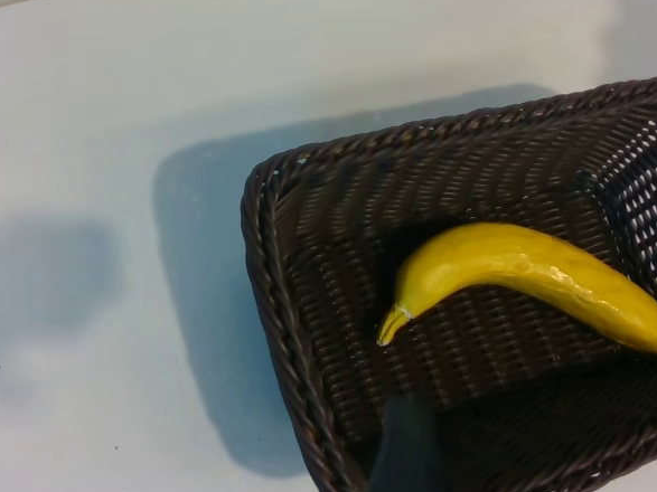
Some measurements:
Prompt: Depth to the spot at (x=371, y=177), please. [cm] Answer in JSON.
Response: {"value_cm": 24.2}

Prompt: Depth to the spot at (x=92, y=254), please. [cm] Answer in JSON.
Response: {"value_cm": 25.0}

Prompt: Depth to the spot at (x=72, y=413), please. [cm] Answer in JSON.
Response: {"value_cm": 23.0}

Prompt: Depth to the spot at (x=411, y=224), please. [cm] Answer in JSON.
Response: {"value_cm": 28.2}

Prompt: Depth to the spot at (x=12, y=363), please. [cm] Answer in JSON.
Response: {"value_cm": 23.0}

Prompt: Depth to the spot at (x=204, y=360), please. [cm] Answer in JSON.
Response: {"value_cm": 24.9}

